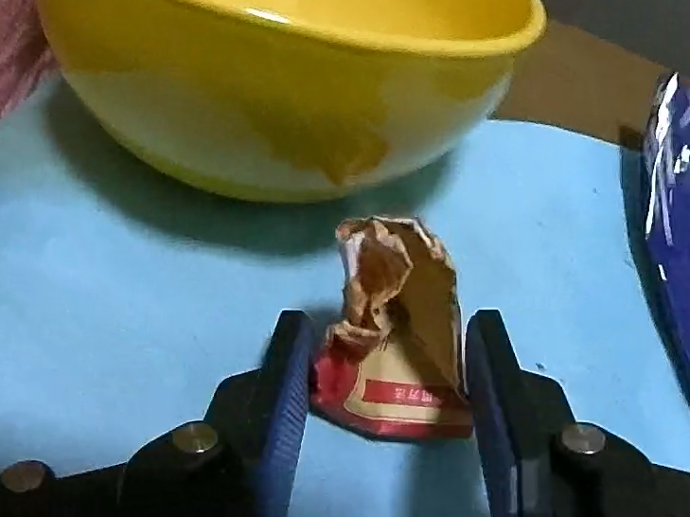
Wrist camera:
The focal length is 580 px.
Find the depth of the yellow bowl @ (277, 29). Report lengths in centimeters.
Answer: It's roughly 10cm from the lens.
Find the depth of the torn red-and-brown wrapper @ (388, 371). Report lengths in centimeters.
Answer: It's roughly 12cm from the lens.
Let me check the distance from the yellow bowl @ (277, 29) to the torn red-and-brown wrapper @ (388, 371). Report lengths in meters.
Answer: The distance is about 0.07m.
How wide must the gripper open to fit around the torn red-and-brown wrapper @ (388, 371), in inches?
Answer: I'd put it at 1in.
